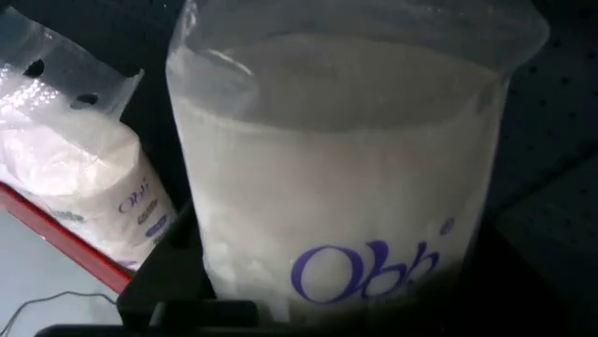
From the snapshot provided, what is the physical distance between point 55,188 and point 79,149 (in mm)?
30

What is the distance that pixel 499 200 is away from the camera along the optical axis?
14.32 inches

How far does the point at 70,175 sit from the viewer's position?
0.196m

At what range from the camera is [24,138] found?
21.1 cm

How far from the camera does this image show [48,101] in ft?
0.746

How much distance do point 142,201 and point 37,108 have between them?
9.8 centimetres

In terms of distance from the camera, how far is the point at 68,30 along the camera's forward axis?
22.24 inches

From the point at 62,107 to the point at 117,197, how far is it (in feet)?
0.265

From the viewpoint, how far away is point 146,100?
0.461 meters

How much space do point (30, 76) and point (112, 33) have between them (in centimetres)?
37.9

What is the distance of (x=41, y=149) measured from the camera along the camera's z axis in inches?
8.09

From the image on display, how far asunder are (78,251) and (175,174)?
0.132 metres

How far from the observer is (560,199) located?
323 mm

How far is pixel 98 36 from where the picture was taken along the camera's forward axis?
21.87 inches

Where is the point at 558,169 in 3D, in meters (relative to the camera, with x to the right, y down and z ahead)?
(0.262, 0.000, 0.304)

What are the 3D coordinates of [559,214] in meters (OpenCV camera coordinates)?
(0.287, 0.049, 0.333)

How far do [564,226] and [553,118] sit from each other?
0.454 ft

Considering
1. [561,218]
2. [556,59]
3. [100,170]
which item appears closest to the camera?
[100,170]

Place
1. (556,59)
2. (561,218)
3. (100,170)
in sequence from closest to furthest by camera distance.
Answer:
(100,170)
(556,59)
(561,218)

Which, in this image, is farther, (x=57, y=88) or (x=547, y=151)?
(x=547, y=151)

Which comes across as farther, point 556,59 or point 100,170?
point 556,59

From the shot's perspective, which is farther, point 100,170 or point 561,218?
point 561,218

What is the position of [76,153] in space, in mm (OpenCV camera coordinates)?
(-141, -11, 199)
